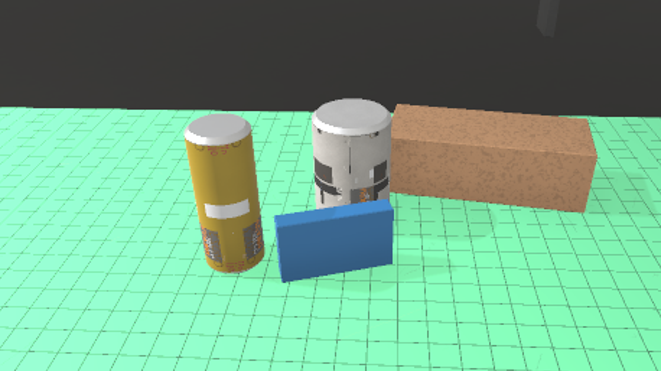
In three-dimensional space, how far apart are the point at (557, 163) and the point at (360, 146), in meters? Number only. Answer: 0.200
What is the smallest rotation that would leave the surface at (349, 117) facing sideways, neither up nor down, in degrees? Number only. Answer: 90
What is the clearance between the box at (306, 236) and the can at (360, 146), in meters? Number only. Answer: 0.036
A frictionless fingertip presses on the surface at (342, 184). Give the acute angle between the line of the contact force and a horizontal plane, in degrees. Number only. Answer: 0
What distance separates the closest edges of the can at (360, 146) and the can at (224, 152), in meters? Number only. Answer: 0.066
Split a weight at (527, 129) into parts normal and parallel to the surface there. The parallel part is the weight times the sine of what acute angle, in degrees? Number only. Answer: 0
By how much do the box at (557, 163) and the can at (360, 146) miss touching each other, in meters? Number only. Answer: 0.013
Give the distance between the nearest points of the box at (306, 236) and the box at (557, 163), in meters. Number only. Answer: 0.103
